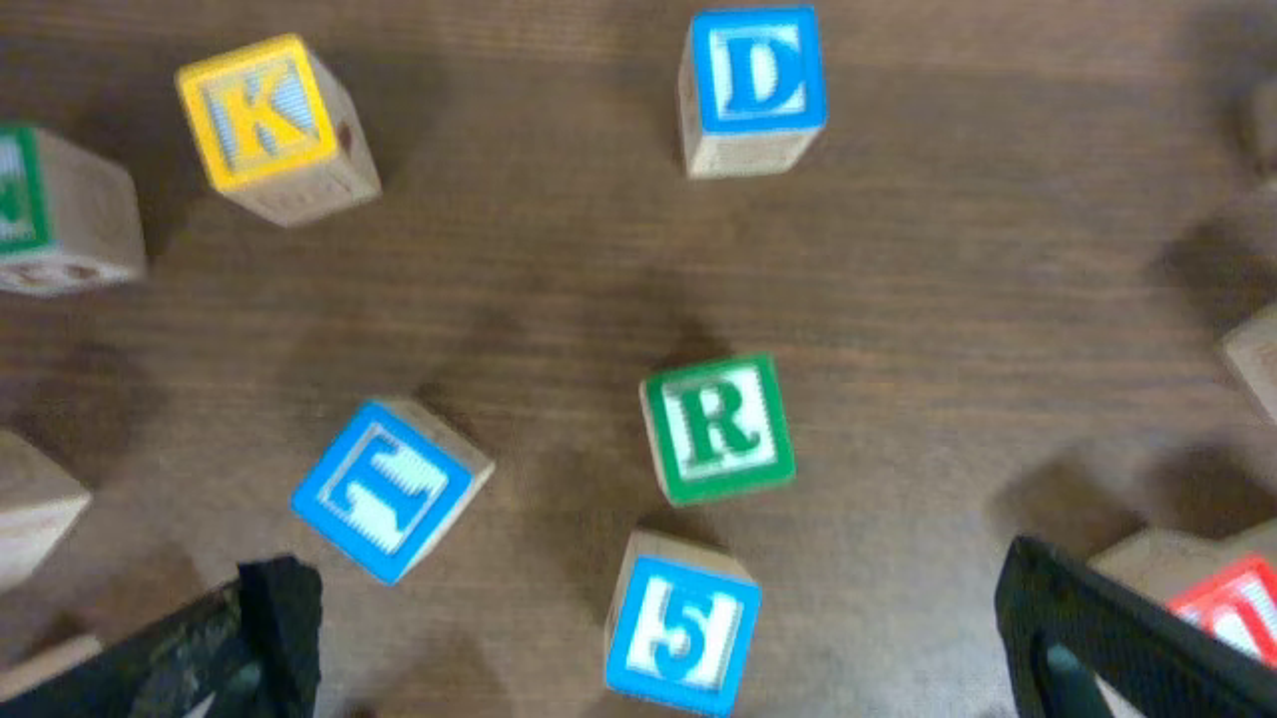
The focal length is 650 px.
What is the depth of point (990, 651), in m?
0.178
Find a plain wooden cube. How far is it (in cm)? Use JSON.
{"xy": [42, 495], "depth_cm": 16.0}
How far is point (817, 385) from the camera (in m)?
0.181
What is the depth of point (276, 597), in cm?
8.3
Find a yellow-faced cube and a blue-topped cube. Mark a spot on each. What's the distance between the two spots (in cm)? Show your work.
Yellow-faced cube: at (282, 142), depth ≈ 15.0 cm
Blue-topped cube: at (392, 485), depth ≈ 14.5 cm
Offset across the image ≈ 8.4 cm
Depth offset = 15.0 - 14.5 = 0.5 cm
Distance = √(offset across the image² + depth offset²) = √(8.4² + 0.5²) = 8.4 cm
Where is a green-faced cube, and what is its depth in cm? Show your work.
Pixel: (711, 401)
Edges: (650, 443), (783, 416)
Size in the image = √((783 - 650)² + (443 - 416)²) = 136 px
Real size ≈ 3.1 cm
Depth = focal length · real size / size in the image = 650 · 3.1 / 136 = 14.8 cm
